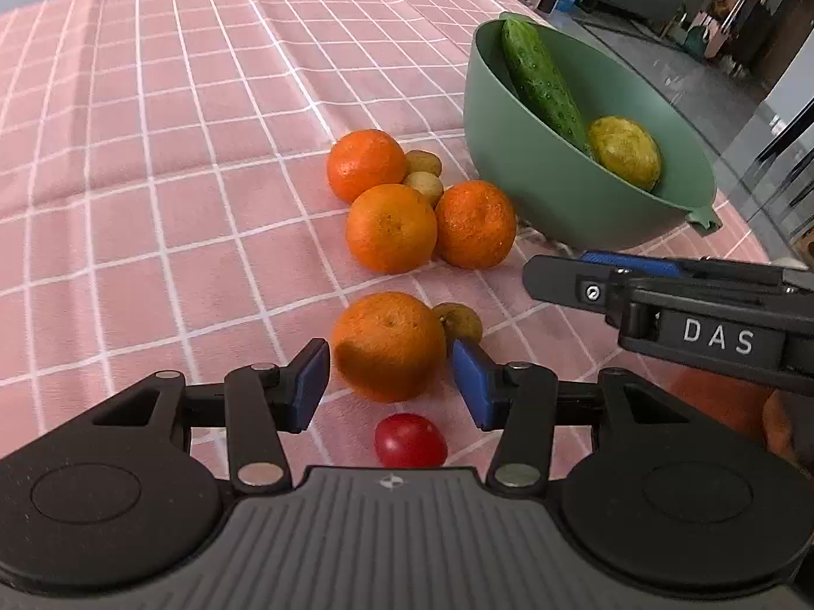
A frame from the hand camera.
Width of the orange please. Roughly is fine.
0.04 m
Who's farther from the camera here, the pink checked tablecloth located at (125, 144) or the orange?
the pink checked tablecloth
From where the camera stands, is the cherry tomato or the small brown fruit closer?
the cherry tomato
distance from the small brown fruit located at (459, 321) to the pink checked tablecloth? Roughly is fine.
0.22 m
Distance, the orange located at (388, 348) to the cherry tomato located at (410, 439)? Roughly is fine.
0.04 m
